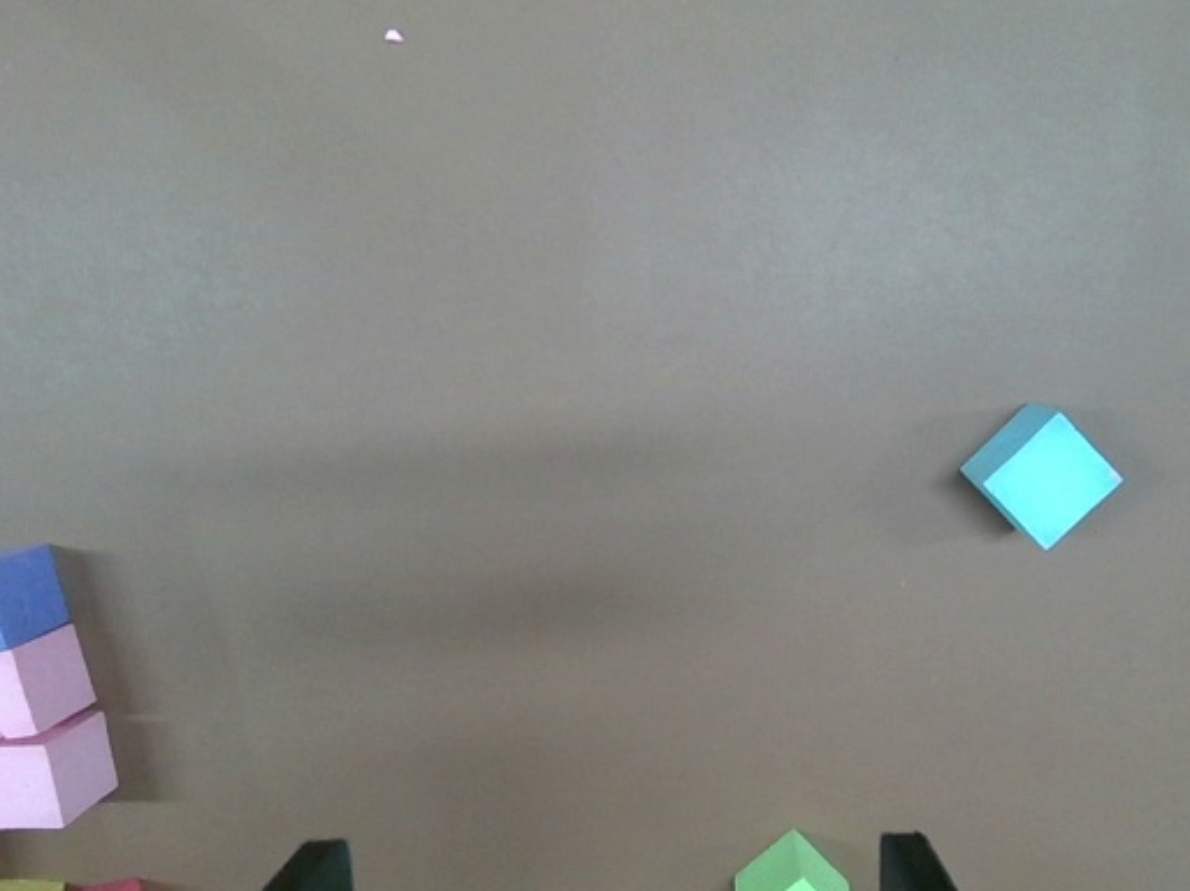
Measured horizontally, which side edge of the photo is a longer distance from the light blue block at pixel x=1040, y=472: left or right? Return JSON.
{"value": "left"}

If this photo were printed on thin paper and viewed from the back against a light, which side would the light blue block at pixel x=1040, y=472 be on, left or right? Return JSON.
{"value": "left"}

